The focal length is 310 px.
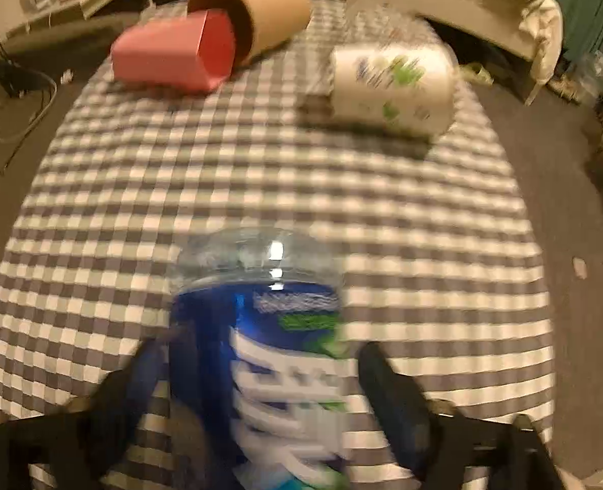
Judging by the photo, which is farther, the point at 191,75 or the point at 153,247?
the point at 191,75

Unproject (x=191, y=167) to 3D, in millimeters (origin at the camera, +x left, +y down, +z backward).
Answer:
(72, -52, -194)

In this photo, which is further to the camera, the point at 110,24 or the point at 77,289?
the point at 110,24

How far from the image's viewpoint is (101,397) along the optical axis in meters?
0.063

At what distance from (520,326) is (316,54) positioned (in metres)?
0.287

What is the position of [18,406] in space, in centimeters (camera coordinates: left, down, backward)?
(17.0, 9.9, -11.2)

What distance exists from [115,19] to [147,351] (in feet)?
2.459

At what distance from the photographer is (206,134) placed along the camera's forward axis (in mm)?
208

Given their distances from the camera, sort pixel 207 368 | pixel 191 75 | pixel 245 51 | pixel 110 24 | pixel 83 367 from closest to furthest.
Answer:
pixel 207 368
pixel 83 367
pixel 191 75
pixel 245 51
pixel 110 24

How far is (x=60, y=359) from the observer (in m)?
0.131

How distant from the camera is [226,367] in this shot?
0.258 feet

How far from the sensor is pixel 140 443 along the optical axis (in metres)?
0.120

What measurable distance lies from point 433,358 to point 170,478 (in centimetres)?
15.2

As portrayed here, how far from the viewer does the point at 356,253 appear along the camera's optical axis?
177 millimetres

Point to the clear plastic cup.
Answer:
(261, 376)

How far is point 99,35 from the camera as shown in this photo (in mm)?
473

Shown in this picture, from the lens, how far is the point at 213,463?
7.0 cm

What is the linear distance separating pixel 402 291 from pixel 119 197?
0.186m
